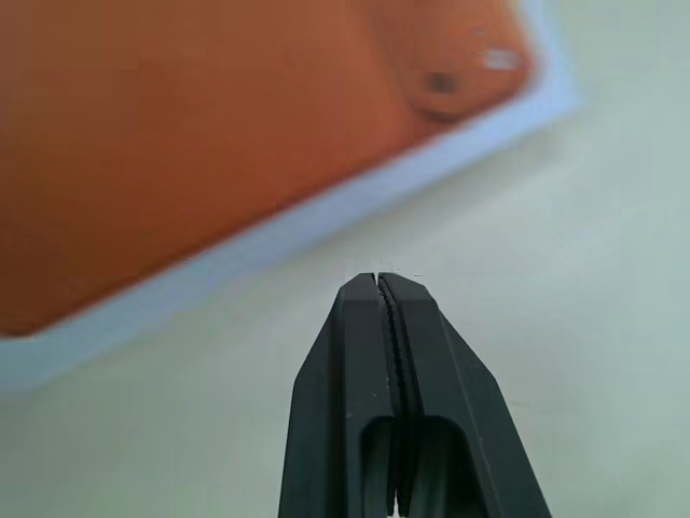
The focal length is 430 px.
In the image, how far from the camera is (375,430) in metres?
0.059

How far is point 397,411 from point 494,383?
1.7 centimetres

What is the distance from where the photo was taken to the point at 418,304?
0.254 ft

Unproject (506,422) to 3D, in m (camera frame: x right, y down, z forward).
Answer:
(0.024, 0.024, 0.062)

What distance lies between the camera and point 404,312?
75mm

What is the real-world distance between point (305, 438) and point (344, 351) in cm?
1.4

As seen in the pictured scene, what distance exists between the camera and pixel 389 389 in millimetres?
63

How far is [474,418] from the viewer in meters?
0.060

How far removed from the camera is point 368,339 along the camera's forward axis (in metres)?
0.070

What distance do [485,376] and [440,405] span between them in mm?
12

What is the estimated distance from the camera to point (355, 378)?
2.50 inches

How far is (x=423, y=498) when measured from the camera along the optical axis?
0.064m

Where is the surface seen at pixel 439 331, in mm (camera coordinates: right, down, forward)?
(17, 12, 73)

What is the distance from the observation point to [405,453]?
6.3cm

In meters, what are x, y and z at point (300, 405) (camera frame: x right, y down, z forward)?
(-0.006, 0.022, 0.064)
